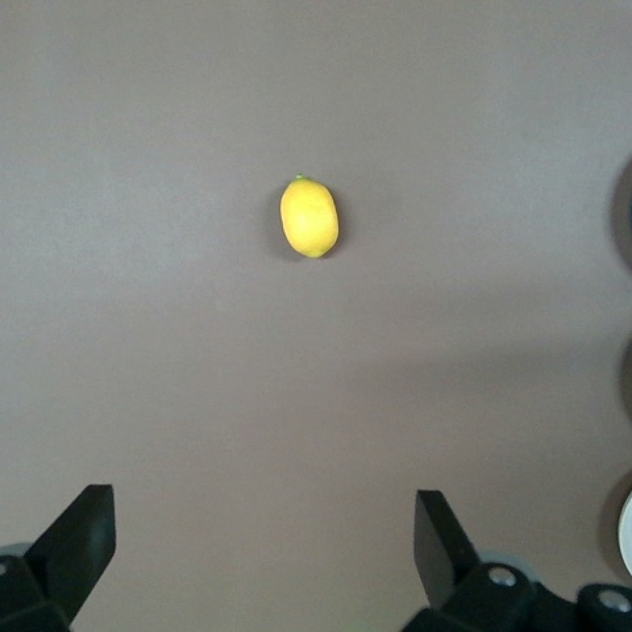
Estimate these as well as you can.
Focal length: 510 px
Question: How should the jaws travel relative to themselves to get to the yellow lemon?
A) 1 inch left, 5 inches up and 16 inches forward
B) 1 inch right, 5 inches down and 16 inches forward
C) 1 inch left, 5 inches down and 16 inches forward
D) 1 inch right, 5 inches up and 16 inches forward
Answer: D

